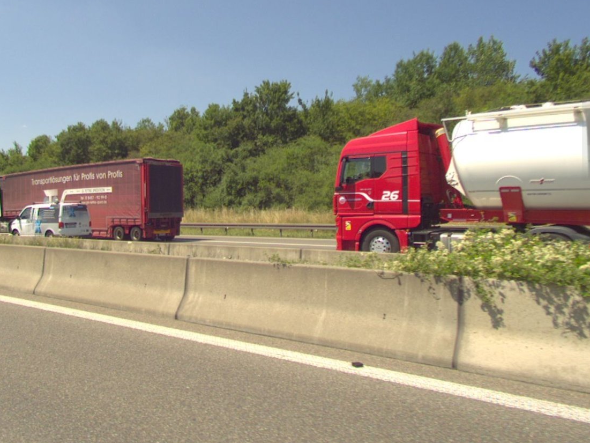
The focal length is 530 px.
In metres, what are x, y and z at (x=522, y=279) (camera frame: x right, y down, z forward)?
(1.95, 0.48, 5.12)

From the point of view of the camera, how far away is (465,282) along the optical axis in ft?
17.4

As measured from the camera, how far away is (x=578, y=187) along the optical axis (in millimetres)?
12689

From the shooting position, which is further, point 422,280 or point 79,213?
point 79,213

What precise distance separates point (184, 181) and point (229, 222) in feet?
33.1

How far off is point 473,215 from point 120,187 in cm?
1702

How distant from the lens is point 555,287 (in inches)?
196

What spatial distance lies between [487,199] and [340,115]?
3571 cm

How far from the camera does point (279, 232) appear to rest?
30757 millimetres

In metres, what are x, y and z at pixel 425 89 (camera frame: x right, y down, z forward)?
(13.28, -13.41, 58.31)

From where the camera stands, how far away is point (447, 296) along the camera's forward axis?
212 inches

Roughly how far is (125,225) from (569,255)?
23021mm

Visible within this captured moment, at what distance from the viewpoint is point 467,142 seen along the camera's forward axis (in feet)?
48.5

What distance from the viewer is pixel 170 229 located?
84.2 feet

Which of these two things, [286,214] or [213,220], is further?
[213,220]

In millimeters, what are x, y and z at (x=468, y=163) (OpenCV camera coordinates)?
(4776, -1589, 16050)

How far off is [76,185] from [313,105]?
27.4 meters

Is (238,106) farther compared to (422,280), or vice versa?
(238,106)

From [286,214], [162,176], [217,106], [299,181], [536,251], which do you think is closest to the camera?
[536,251]

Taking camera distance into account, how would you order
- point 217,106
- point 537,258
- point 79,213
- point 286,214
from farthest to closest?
point 217,106 > point 286,214 > point 79,213 > point 537,258

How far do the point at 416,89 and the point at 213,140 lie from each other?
825 inches

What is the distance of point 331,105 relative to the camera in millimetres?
52190

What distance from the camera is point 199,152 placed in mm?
48210
